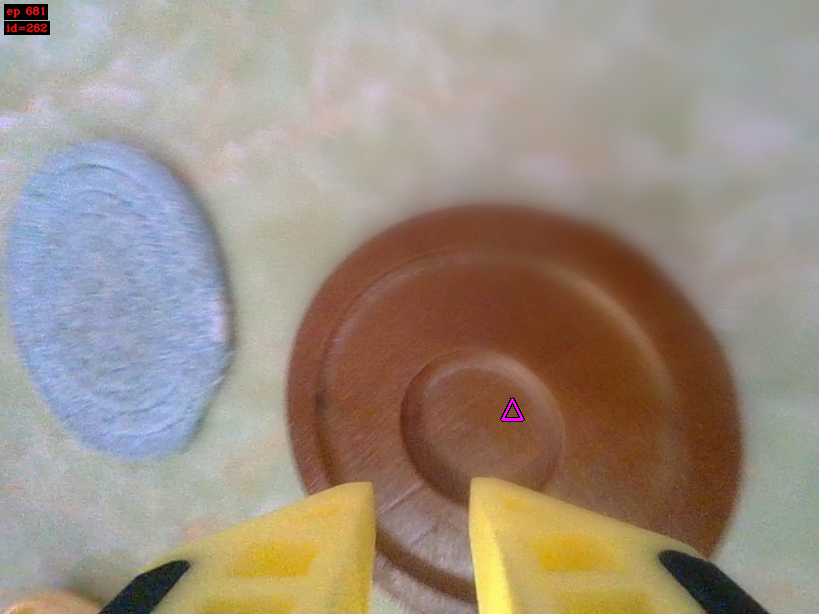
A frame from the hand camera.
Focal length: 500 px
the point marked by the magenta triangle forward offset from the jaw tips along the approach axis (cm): 2.9
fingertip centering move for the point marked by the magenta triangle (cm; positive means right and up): [2.2, 0.0]
